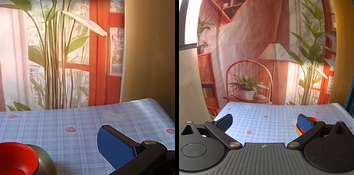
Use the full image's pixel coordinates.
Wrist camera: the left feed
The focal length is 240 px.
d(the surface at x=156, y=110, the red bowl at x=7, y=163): 18.1in.
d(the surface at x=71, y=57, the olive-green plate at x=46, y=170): 15.2in.
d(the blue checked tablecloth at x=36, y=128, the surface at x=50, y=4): 13.7in.
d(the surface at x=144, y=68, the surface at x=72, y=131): 14.9in.
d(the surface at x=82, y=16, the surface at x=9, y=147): 16.6in.
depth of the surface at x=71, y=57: 28.9in.
